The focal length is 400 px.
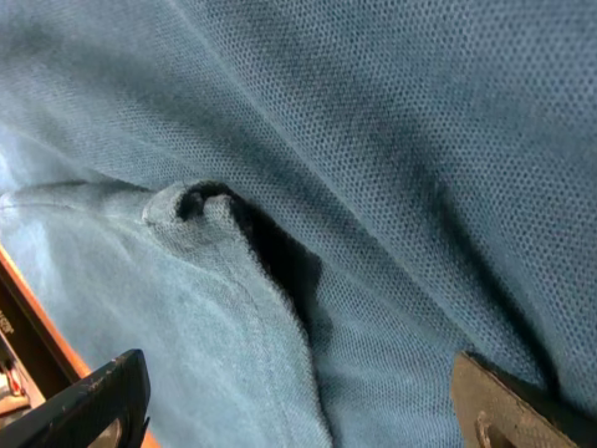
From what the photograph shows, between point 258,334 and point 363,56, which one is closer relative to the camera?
point 363,56

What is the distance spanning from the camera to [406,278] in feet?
0.30

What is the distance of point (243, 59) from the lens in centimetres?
8.4

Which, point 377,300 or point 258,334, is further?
point 258,334

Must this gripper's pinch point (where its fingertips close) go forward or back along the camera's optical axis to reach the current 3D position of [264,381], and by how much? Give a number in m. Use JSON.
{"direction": "forward", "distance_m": 0.044}

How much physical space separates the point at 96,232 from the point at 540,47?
17.1 centimetres

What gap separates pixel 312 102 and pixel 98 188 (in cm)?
11.9

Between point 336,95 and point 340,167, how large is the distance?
0.01 meters

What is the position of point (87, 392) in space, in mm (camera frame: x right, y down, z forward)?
(-36, 29, 71)

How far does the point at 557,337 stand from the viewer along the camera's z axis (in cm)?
7.3

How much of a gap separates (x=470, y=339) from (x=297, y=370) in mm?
59

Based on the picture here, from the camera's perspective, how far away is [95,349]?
0.789 ft

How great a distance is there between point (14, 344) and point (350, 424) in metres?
0.33

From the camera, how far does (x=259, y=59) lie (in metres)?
0.08

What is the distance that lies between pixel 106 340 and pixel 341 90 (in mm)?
205

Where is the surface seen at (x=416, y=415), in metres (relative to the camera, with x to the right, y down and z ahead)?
(0.031, 0.050, 0.105)

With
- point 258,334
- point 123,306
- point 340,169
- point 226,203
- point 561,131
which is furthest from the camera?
point 123,306

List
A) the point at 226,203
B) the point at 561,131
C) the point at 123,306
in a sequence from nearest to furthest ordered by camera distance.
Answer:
the point at 561,131 < the point at 226,203 < the point at 123,306

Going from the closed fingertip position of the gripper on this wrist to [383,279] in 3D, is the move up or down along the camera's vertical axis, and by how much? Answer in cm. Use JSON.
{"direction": "up", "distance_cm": 2.2}

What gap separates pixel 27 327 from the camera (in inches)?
13.84

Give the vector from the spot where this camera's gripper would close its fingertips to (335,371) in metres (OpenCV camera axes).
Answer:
(0.008, 0.009, 0.024)

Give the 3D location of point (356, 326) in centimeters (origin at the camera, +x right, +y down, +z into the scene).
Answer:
(1.6, 2.8, 10.8)

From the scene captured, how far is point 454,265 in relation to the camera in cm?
7.9

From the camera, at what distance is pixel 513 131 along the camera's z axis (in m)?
0.07

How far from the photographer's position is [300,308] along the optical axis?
11.9 centimetres

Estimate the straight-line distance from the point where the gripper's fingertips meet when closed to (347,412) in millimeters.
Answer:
39

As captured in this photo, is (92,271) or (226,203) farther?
(92,271)
